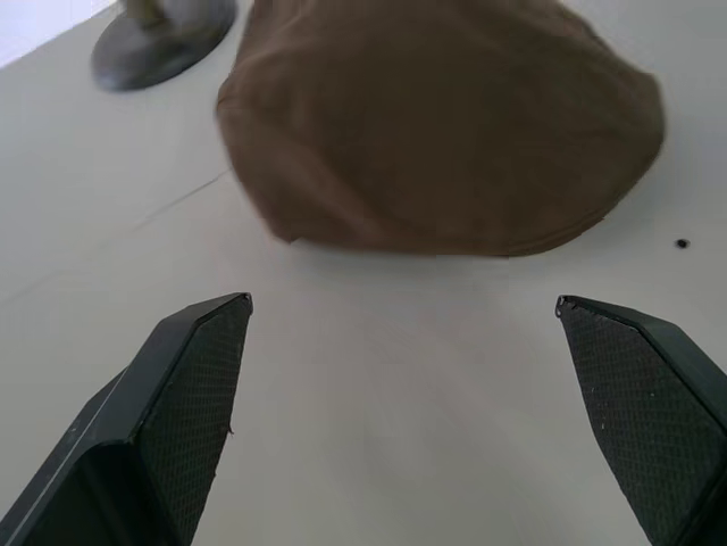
Estimate depth: the point at (611, 449).
Answer:
about 8.2 cm
Estimate depth: the point at (141, 372).
Answer:
about 6.5 cm
Estimate depth: the point at (115, 234).
Answer:
about 30.5 cm
Estimate depth: the point at (186, 484).
Answer:
about 6.7 cm
Estimate depth: the point at (178, 81).
Answer:
about 38.3 cm
Estimate depth: the point at (509, 276).
Answer:
about 21.2 cm
